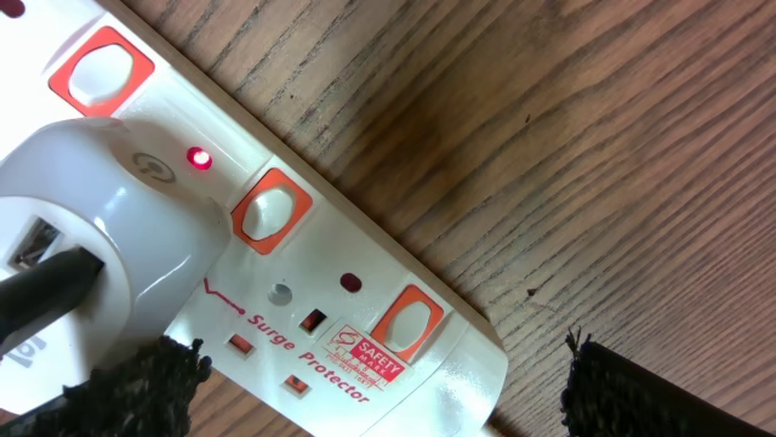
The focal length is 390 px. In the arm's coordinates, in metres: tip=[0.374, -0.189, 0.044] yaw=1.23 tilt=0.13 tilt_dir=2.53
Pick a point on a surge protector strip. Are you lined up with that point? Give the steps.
Surge protector strip: pixel (363, 262)
Where the gripper would land: (381, 306)
Gap right in the picture ≈ -0.006 m
Gap up in the picture ≈ 0.014 m
Picture right, in the arm's axes = (cos(yaw), sin(yaw)) = (cos(1.23), sin(1.23)) = (0.334, 0.942)
Picture up, in the arm's axes = (-sin(yaw), cos(yaw)) = (-0.942, 0.334)
Move = gap right × picture right + gap up × picture up = -0.006 × (0.334, 0.942) + 0.014 × (-0.942, 0.334) = (-0.015, -0.001) m
Goal = tip + move = (0.374, -0.189) + (-0.015, -0.001) = (0.359, -0.190) m
Distance to move = √((-0.015)² + (-0.001)²) = 0.015 m
Lined up (within 0.02 m)? 0.015 < 0.02, so yes
